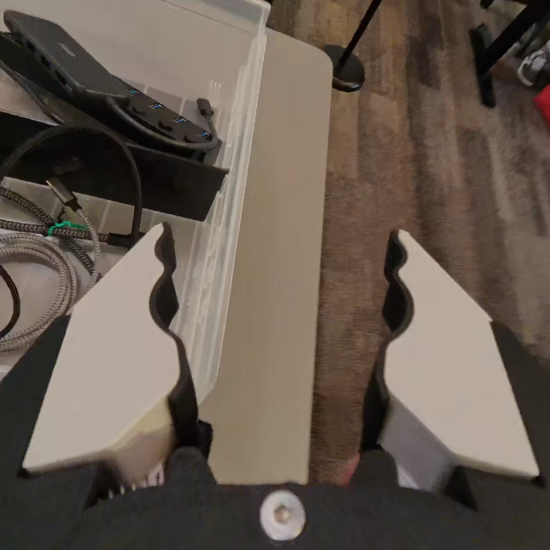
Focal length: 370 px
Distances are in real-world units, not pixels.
[INFO] line length the point at [271, 367] to the point at [25, 509]: 0.23 meters
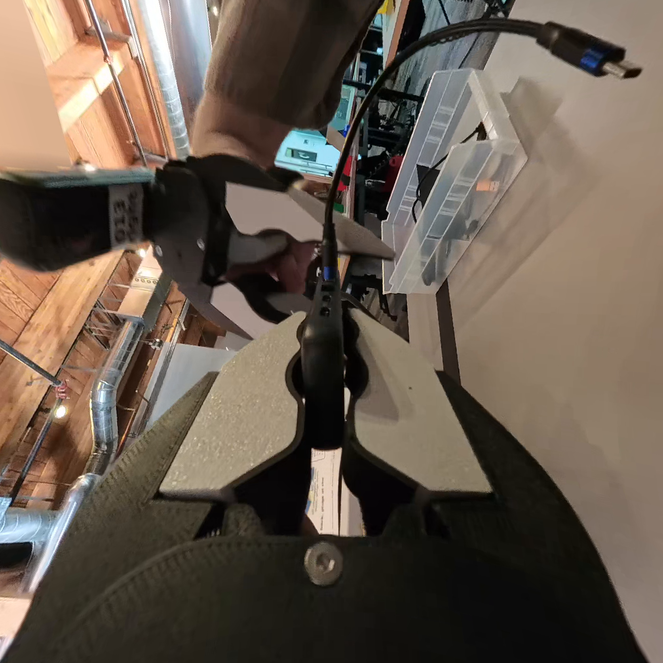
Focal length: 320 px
[INFO] line length the point at [633, 549] to the point at [95, 278]: 4.09 meters
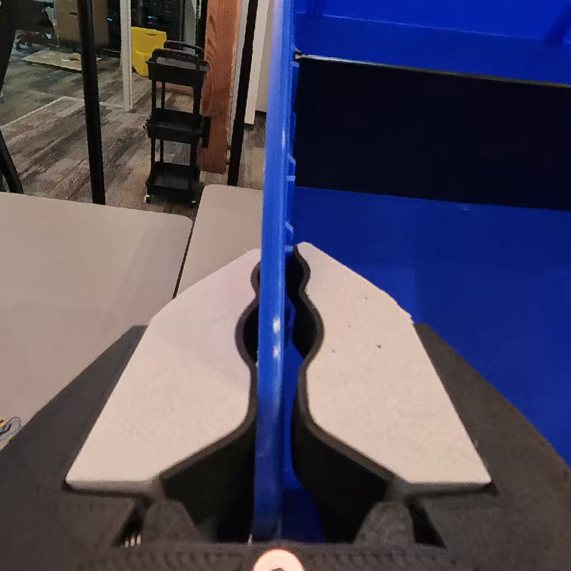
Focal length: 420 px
[INFO] line length the point at [378, 312] to the point at [198, 36]: 4.90 meters
